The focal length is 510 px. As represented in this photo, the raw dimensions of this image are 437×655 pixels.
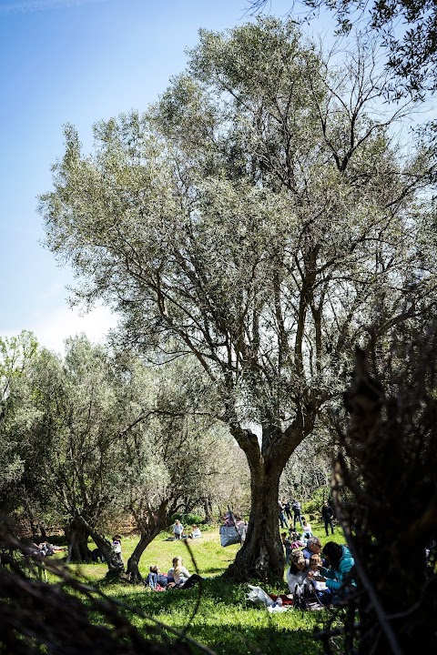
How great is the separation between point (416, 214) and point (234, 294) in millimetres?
4633

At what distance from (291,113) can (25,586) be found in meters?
13.4

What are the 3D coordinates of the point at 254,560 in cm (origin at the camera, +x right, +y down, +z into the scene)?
(95, 614, 1340)

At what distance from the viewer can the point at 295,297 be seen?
485 inches

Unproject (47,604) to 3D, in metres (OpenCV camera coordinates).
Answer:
(-0.52, 0.85, 1.55)

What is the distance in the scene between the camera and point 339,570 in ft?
26.5

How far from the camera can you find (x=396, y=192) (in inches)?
467

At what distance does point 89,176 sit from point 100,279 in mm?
2513

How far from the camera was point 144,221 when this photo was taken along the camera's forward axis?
11.7 meters

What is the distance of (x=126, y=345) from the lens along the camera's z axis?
14.0 meters

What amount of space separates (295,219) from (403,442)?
9282 mm

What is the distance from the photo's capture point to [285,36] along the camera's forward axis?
12.7 m

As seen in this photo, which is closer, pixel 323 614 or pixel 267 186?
pixel 323 614

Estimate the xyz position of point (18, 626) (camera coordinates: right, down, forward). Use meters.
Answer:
(-0.58, 0.86, 1.47)

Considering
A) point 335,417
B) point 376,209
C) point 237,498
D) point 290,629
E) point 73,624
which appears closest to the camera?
point 73,624

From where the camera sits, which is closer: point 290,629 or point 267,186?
point 290,629

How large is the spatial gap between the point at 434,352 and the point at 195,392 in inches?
399

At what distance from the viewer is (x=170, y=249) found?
12062mm

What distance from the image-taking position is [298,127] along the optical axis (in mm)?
13188

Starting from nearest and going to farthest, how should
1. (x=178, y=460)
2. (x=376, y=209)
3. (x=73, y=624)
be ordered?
(x=73, y=624), (x=376, y=209), (x=178, y=460)

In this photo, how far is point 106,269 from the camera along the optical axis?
12.9m

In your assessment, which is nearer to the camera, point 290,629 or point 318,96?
point 290,629

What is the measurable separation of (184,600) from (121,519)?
766 inches
